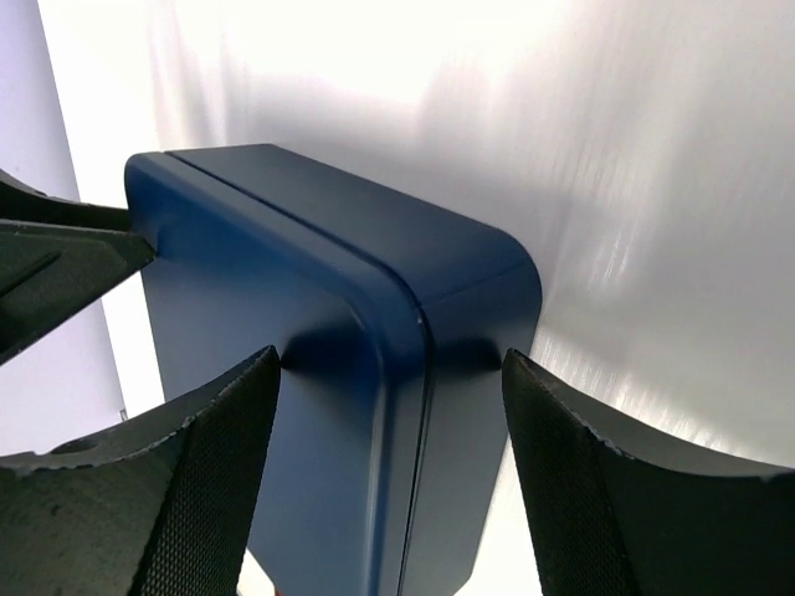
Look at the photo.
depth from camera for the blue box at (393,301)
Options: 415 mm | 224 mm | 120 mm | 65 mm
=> 120 mm
